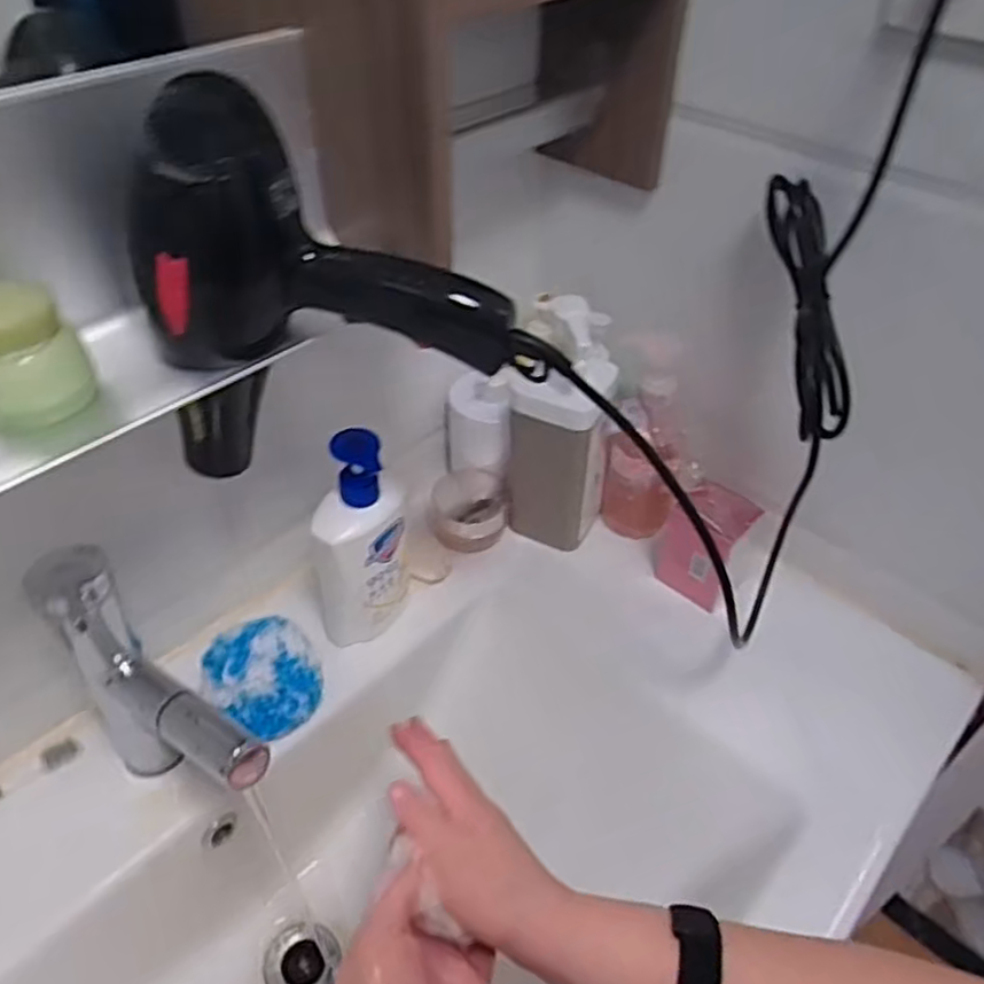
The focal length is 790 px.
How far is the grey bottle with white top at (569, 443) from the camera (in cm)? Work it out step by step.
Edges: (591, 357), (566, 551)
Actual span ≈ 18.0 cm
Span in the image = √((591 - 566)² + (551 - 357)²) = 196 px
Distance = focal length × actual span / span in the image = 790 × 18.0 / 196 = 72.6 cm
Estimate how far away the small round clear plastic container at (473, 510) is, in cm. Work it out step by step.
Edges: (468, 468), (468, 553)
Actual span ≈ 8.2 cm
Span in the image = 553 - 468 = 85 px
Distance = focal length × actual span / span in the image = 790 × 8.2 / 85 = 76.2 cm
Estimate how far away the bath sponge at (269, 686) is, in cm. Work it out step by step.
Edges: (269, 615), (268, 742)
Actual span ≈ 9.7 cm
Span in the image = √((269 - 268)² + (742 - 615)²) = 127 px
Distance = focal length × actual span / span in the image = 790 × 9.7 / 127 = 60.3 cm
